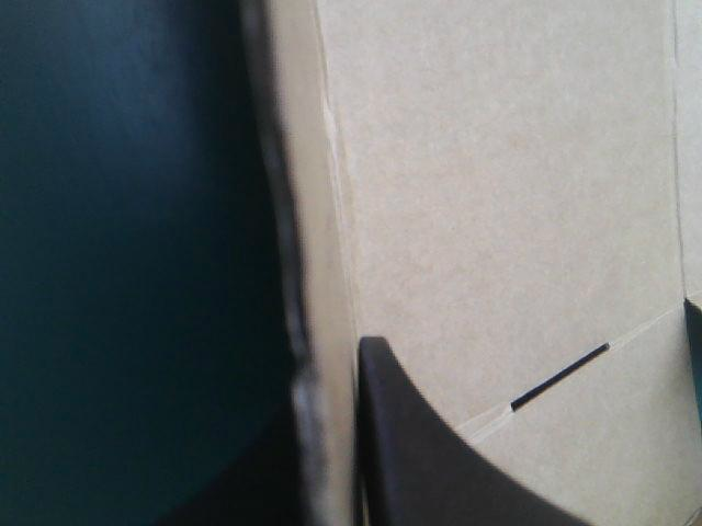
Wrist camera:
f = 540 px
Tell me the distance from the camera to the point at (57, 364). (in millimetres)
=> 186 mm
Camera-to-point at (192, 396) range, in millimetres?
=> 200 mm
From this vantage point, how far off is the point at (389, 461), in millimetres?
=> 72 mm
